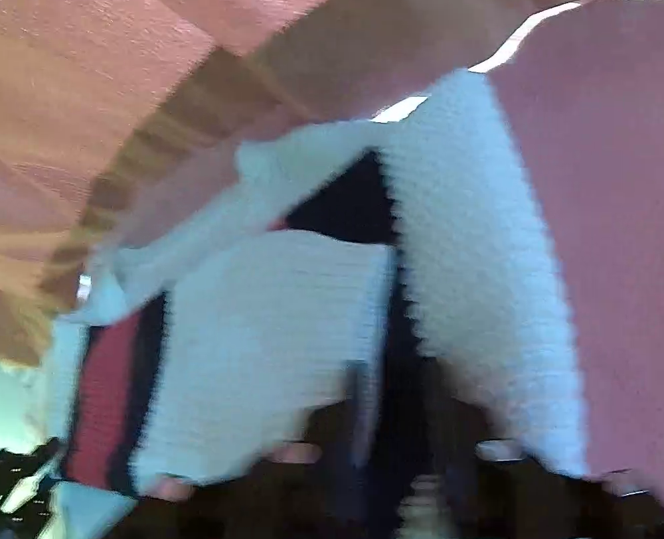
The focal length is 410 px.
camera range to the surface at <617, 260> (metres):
0.099
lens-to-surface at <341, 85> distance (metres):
0.197
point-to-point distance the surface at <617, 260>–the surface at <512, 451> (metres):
0.066
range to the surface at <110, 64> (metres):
0.242
